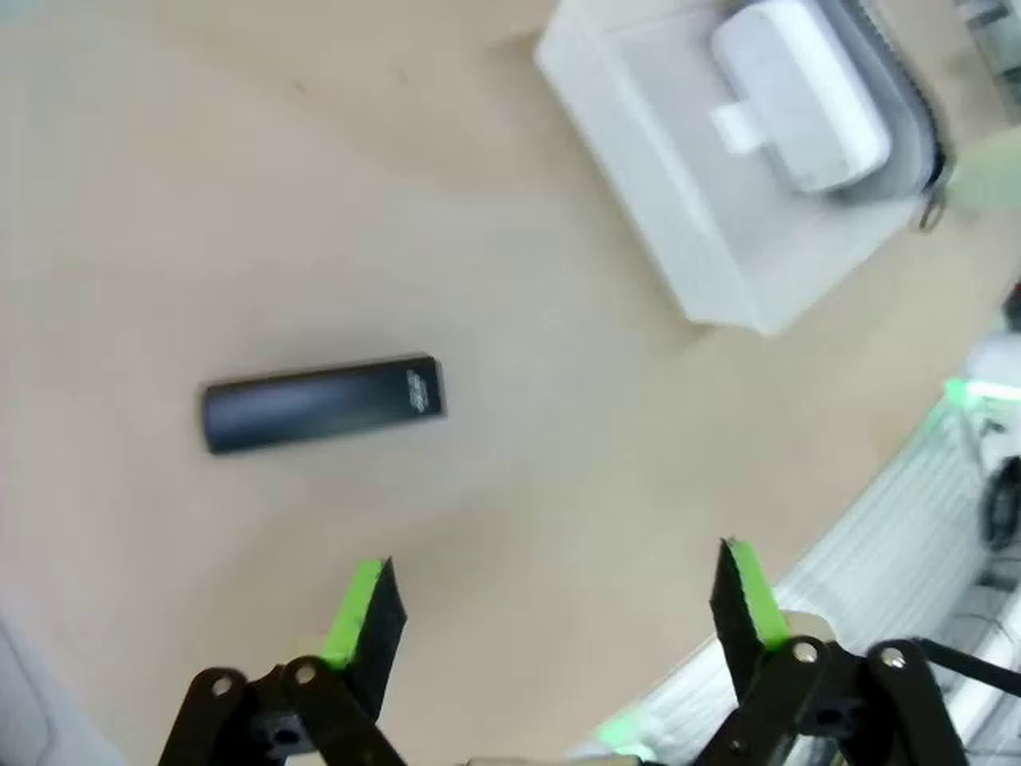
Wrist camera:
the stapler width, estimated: 3.0 centimeters
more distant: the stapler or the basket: The basket
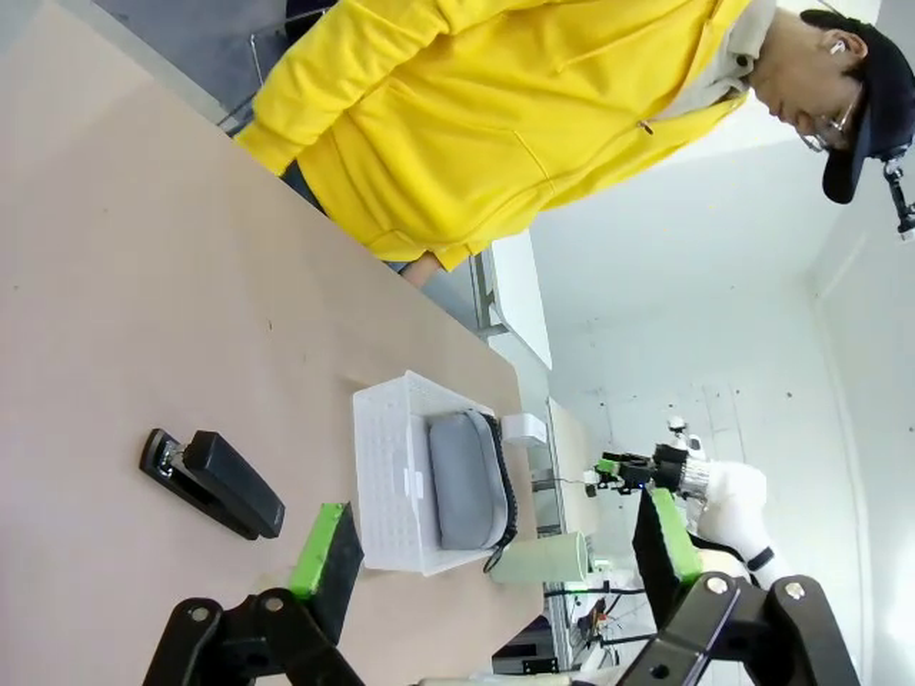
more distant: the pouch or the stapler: The pouch
